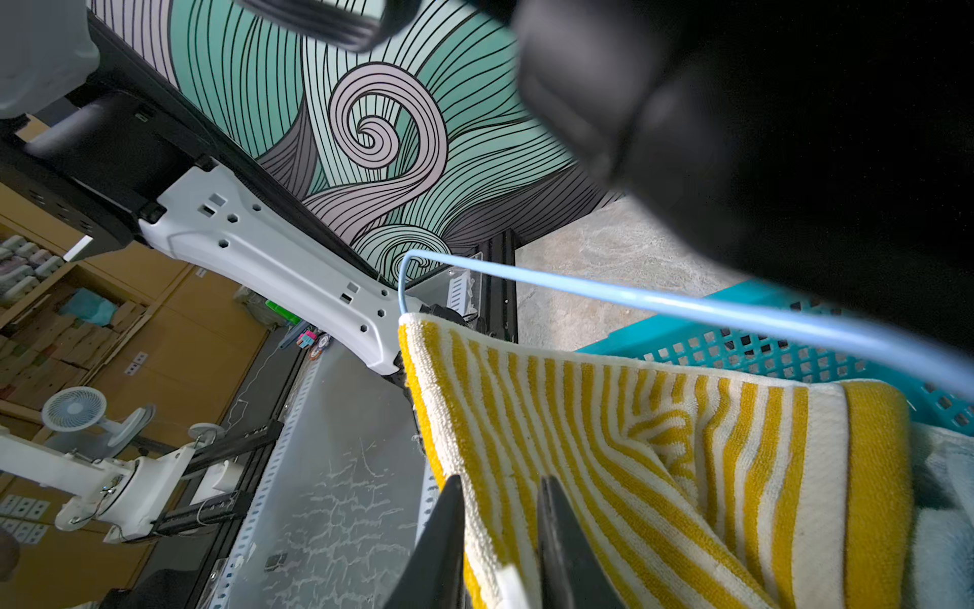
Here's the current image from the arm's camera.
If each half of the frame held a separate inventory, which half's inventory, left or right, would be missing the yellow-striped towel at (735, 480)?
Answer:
left
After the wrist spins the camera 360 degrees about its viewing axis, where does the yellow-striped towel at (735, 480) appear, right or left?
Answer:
right
